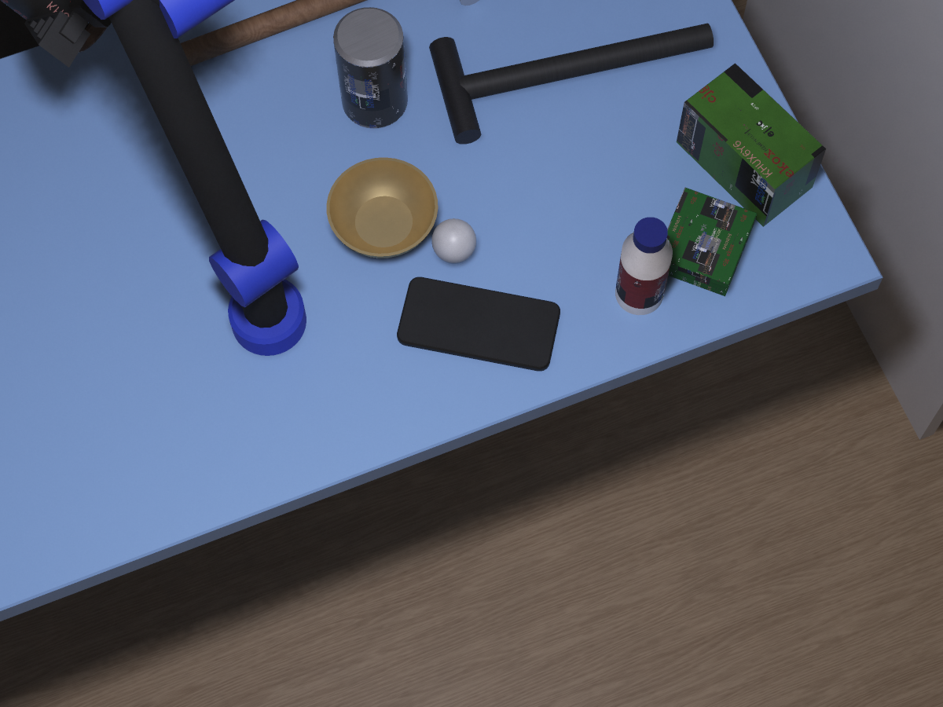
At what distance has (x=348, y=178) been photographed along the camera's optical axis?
1752 mm

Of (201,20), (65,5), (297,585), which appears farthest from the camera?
(297,585)

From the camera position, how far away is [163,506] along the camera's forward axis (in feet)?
5.416

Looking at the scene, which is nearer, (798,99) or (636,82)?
(636,82)

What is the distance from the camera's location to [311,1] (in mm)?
1834

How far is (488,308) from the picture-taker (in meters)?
1.718

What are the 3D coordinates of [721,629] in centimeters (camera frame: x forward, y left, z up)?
(222.4, -30.7, -33.9)

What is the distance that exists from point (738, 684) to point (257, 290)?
36.15 inches

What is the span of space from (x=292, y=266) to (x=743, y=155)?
44.0 centimetres

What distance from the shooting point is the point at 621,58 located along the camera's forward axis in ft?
5.943

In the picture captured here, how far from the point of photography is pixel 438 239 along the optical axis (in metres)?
1.716

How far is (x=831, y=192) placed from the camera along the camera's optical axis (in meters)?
1.774

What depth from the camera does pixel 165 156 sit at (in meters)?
1.794

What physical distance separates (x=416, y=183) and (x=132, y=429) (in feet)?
1.178

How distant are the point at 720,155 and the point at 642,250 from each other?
0.176 m

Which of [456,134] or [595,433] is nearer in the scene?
[456,134]

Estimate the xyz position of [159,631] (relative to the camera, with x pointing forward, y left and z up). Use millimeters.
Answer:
(2227, 383, -342)
